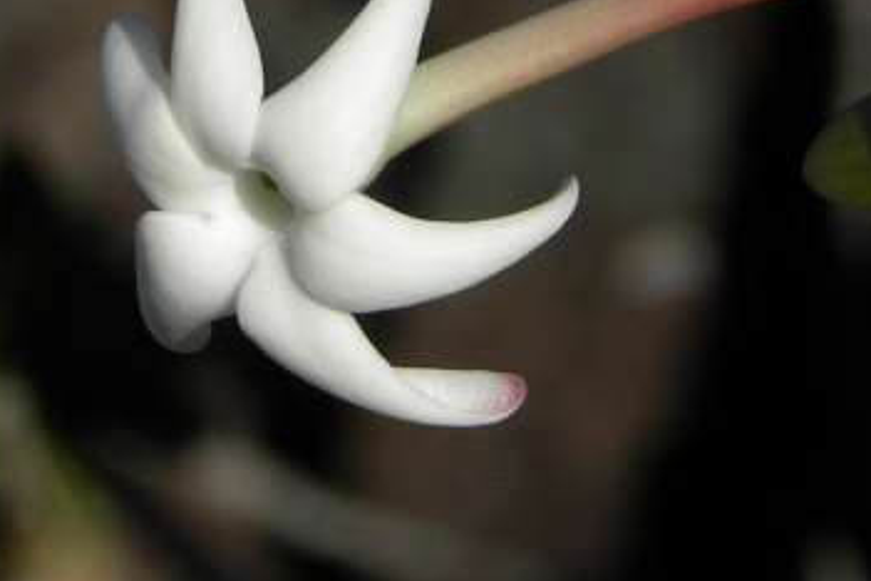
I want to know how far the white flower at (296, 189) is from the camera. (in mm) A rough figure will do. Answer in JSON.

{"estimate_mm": 115}

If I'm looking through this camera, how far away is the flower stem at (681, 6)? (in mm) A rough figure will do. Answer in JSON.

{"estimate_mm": 118}

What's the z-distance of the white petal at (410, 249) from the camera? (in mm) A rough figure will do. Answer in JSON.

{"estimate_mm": 114}

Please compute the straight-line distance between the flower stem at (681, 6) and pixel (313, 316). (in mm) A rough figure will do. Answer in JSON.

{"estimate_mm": 21}

